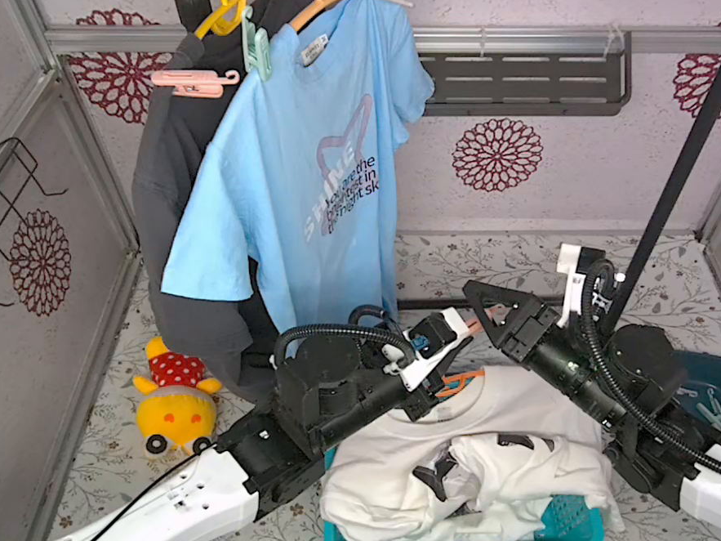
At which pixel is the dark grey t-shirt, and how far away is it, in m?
(173, 135), 0.569 m
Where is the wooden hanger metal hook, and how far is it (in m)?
(322, 2), 0.587 m
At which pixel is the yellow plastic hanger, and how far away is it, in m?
(231, 13), 0.620 m
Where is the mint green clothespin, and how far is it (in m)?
(255, 39), 0.498 m
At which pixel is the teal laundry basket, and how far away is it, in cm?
(567, 528), 84.5 cm
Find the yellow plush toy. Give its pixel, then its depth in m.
(176, 408), 0.901 m
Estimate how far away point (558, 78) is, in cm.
96.1
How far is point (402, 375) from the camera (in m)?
0.603
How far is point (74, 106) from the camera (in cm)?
101.6
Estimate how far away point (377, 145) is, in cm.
82.6
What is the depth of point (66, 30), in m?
0.938
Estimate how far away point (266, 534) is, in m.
0.860
